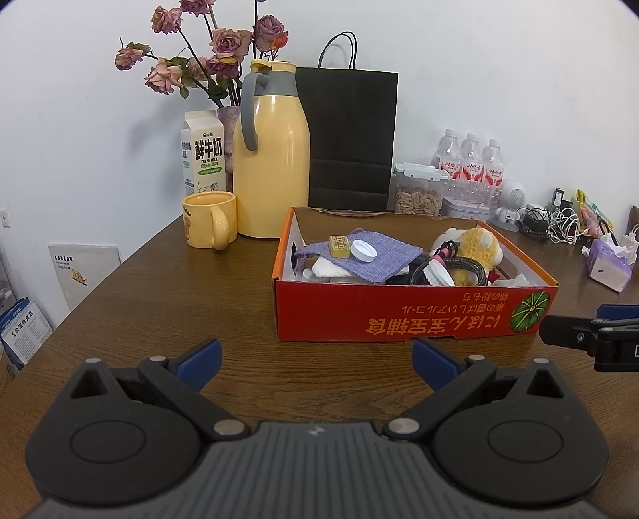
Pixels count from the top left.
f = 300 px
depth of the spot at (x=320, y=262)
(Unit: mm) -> 333 mm
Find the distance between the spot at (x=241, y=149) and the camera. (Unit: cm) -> 45.6 cm
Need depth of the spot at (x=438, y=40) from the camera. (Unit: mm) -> 530 mm
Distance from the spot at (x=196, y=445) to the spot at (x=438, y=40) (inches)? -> 32.5 in
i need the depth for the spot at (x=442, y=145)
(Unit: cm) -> 64.7 cm
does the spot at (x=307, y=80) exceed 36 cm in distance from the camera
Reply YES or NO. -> YES
